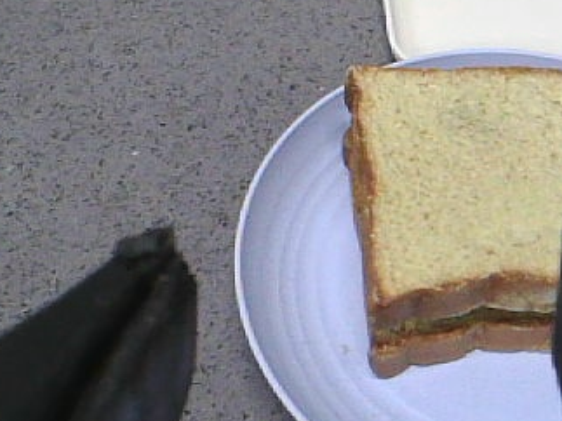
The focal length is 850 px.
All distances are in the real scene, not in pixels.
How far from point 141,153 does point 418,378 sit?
17.7cm

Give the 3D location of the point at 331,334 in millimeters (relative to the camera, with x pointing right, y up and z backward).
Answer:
(20, -49, -349)

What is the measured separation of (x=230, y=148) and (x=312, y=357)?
0.129 metres

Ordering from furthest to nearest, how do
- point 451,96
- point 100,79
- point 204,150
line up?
point 100,79, point 204,150, point 451,96

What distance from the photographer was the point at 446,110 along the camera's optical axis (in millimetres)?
342

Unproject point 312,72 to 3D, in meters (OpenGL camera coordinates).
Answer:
(0.016, 0.074, -0.453)

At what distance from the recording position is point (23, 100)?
46.0 centimetres

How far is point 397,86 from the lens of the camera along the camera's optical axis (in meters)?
0.352

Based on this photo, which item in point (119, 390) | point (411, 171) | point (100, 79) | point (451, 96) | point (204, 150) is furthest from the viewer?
point (100, 79)

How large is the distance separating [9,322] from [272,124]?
14.7cm

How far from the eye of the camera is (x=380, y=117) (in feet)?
1.120

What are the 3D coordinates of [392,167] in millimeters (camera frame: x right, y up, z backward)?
(42, 16, -325)

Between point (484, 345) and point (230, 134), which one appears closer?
point (484, 345)

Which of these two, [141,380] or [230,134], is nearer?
[141,380]

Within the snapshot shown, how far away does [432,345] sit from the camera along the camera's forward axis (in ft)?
1.070

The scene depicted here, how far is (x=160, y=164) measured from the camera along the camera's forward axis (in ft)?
1.388

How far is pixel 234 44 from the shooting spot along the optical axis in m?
0.473

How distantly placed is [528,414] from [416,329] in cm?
5.3

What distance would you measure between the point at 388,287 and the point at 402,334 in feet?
0.119

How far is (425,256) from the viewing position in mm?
301

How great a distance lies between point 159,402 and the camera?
0.108 meters

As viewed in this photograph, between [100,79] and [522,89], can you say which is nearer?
[522,89]

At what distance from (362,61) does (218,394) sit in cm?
19.5
